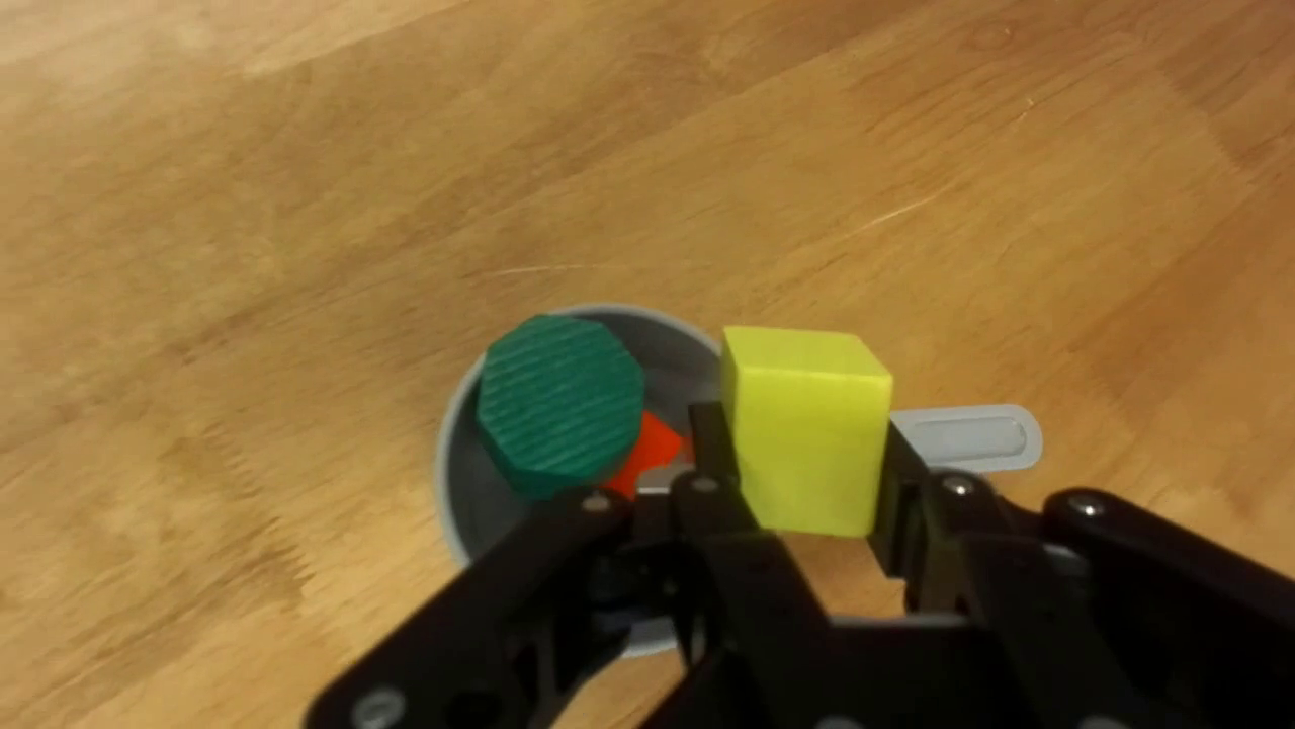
What distance separates the yellow-green block near column 806, row 383 from the camera? (in centimeters)
roughly 14.2 cm
How long is the yellow-green block near column 806, row 383? (in centimeters)
roughly 4.3 cm
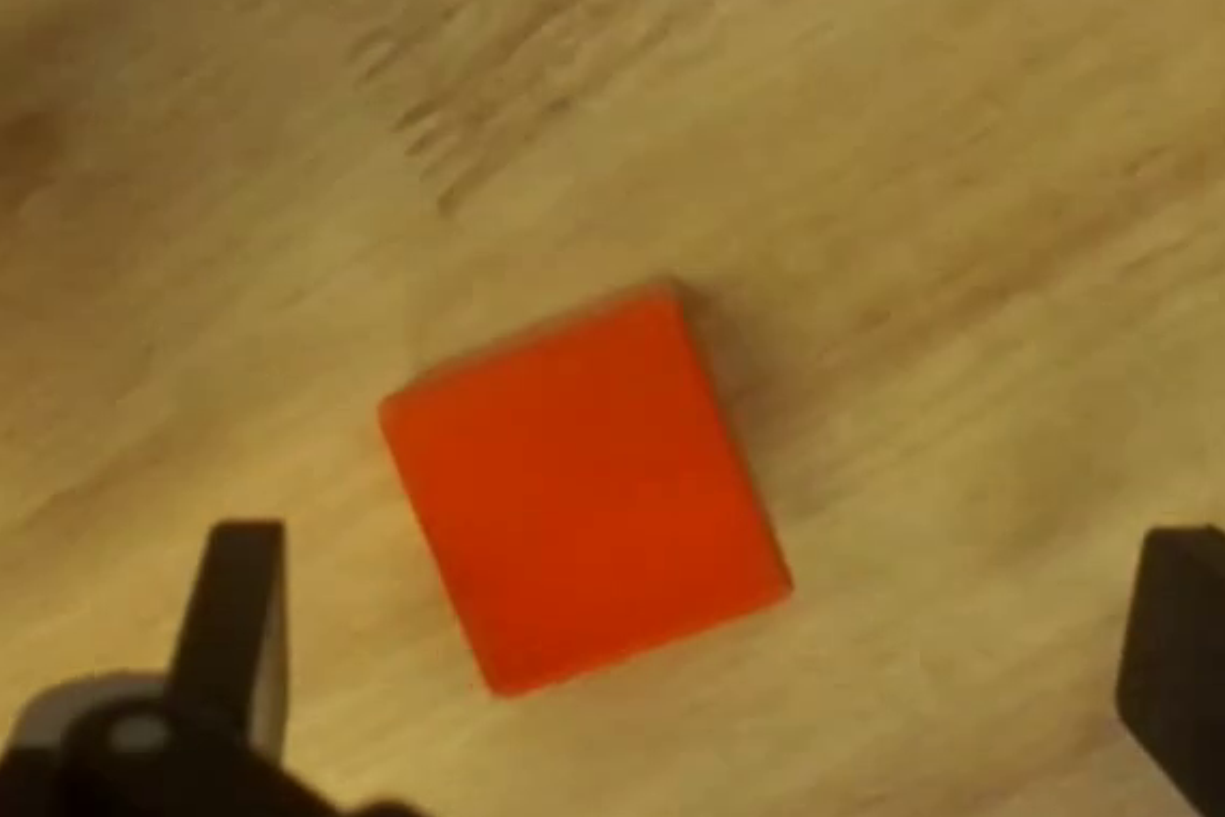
What distance separates the red-orange block near column 581, row 491 from the camera? (in centimeters)
roughly 15.5 cm
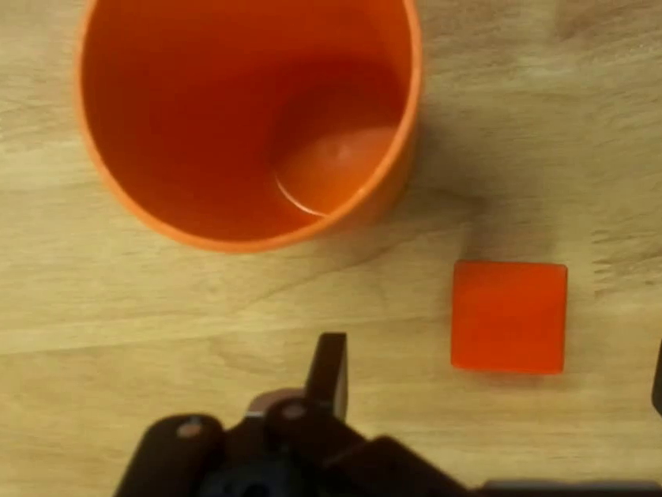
What distance separates the red-orange block near column 510, row 295 from the camera? (in centimeters)
roughly 17.1 cm
